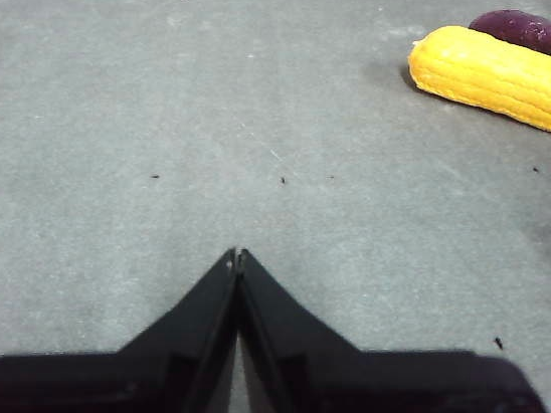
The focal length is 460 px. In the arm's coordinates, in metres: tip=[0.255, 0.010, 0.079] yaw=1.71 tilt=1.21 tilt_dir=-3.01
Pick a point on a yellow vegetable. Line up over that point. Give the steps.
Yellow vegetable: at (461, 63)
Going straight down, the gripper lands at: (235, 375)
Offset right in the image ≈ 0.141 m
Offset up in the image ≈ 0.180 m
Image right, in the arm's axes = (cos(yaw), sin(yaw)) = (cos(1.71), sin(1.71)) = (-0.139, 0.990)
Image up, in the arm's axes = (-sin(yaw), cos(yaw)) = (-0.990, -0.139)
Move = offset right × image right + offset up × image up = 0.141 × (-0.139, 0.990) + 0.180 × (-0.990, -0.139) = (-0.198, 0.115) m
Target = tip + move = (0.255, 0.010) + (-0.198, 0.115) = (0.057, 0.125) m
Length of the move = √((-0.198)² + 0.115²) = 0.229 m
Already lined up (within 0.02 m)? 0.229 ≥ 0.02, so no
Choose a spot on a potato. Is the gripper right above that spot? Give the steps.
Potato: at (514, 26)
Going straight down, the gripper lands at: (235, 375)
Offset right in the image ≈ 0.193 m
Offset up in the image ≈ 0.224 m
Image right, in the arm's axes = (cos(yaw), sin(yaw)) = (cos(1.71), sin(1.71)) = (-0.139, 0.990)
Image up, in the arm's axes = (-sin(yaw), cos(yaw)) = (-0.990, -0.139)
Move = offset right × image right + offset up × image up = 0.193 × (-0.139, 0.990) + 0.224 × (-0.990, -0.139) = (-0.249, 0.160) m
Target = tip + move = (0.255, 0.010) + (-0.249, 0.160) = (0.006, 0.170) m
Length of the move = √((-0.249)² + 0.160²) = 0.296 m
Lined up (within 0.02 m)? 0.296 ≥ 0.02, so no
